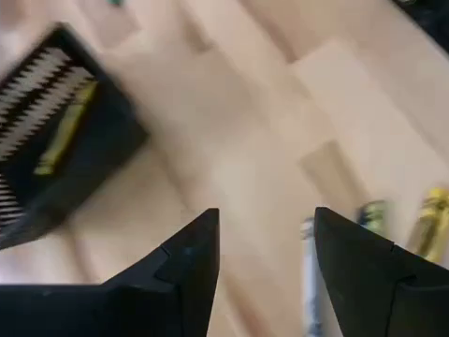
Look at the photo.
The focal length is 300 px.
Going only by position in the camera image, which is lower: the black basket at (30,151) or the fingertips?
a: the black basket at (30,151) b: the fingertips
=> b
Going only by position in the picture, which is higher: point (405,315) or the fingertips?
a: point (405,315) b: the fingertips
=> b
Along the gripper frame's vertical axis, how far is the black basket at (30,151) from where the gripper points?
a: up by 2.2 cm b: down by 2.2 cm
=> b
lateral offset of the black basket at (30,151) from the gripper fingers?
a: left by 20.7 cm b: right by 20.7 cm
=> a
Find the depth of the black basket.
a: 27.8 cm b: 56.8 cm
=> a
